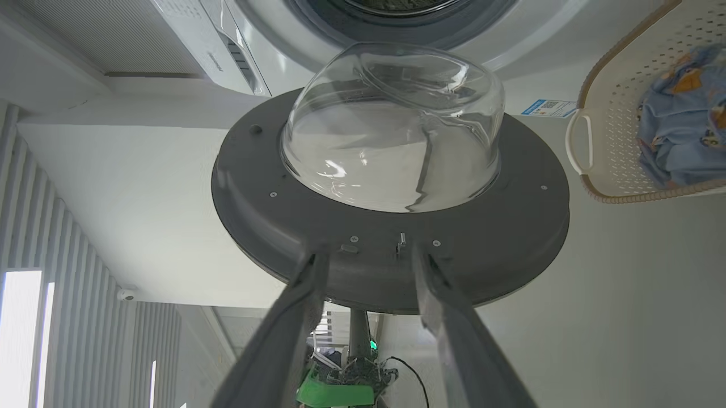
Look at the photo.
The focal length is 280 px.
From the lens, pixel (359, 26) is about 47.9 cm away.
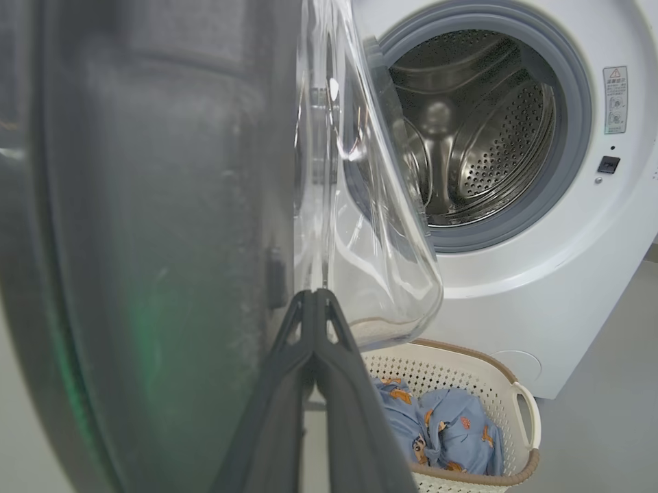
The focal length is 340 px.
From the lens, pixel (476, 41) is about 41.7 cm away.
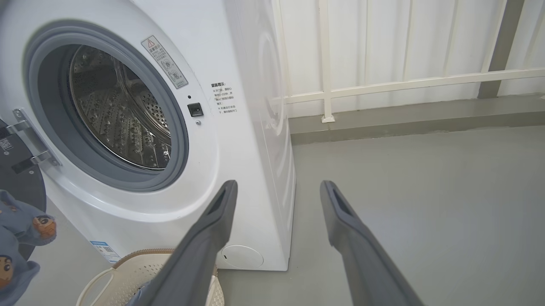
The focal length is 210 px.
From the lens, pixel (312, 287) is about 50.9 cm away.
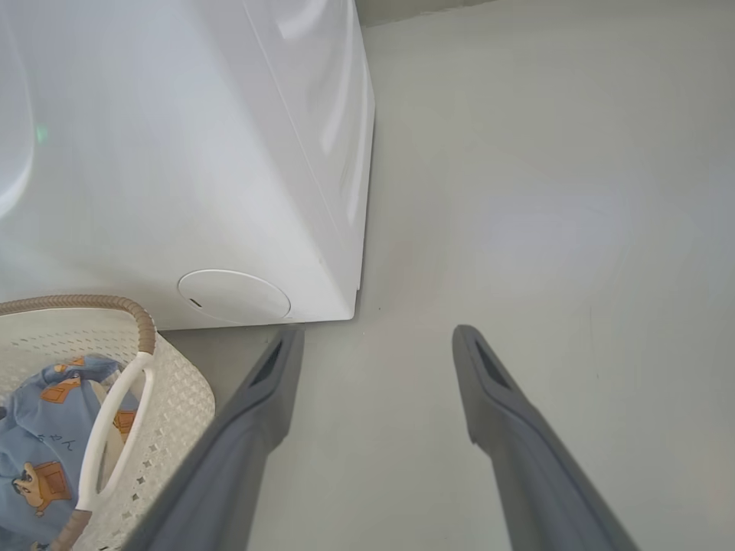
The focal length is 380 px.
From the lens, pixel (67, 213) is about 27.9 cm away.
